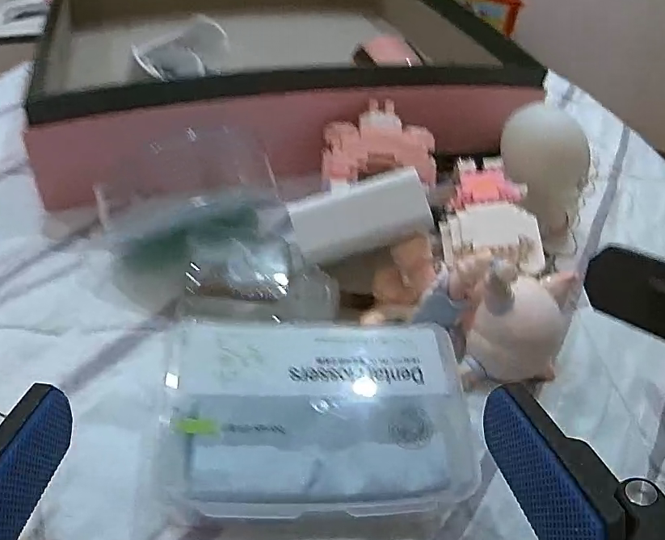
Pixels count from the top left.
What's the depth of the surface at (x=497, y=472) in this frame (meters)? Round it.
0.16

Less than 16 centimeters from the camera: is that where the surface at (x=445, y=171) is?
nope

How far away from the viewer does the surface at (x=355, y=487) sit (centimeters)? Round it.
12

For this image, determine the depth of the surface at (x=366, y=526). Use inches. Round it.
5

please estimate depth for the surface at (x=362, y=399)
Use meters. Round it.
0.14

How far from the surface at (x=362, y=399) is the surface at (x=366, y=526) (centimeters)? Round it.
4

